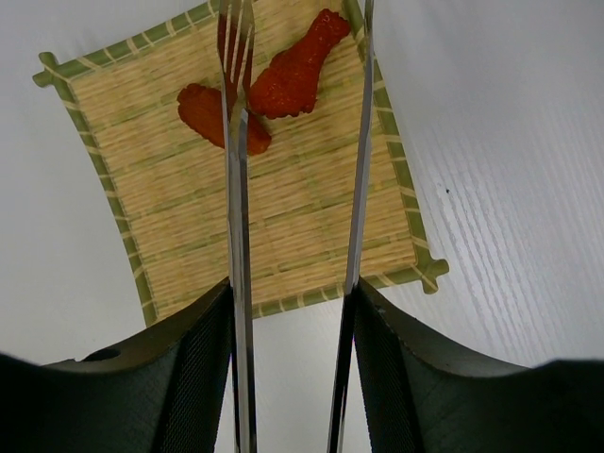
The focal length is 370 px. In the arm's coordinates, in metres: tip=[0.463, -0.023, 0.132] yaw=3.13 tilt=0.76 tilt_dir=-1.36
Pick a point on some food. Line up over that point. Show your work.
Food: at (284, 92)
Spot straight below the gripper: (326, 239)
Gap right in the image ≈ -0.022 m
Gap up in the image ≈ 0.091 m
Image right, in the arm's axes = (cos(yaw), sin(yaw)) = (cos(3.13), sin(3.13)) = (-1.000, 0.012)
Image up, in the arm's axes = (-sin(yaw), cos(yaw)) = (-0.012, -1.000)
Move = gap right · image right + gap up · image up = -0.022 · (-1.000, 0.012) + 0.091 · (-0.012, -1.000) = (0.021, -0.091) m
New position = tip + move = (0.463, -0.023) + (0.021, -0.091) = (0.484, -0.114) m
Distance to move = √(0.021² + (-0.091)²) = 0.093 m
Lined up before the move (within 0.02 m)? 0.093 ≥ 0.02, so no
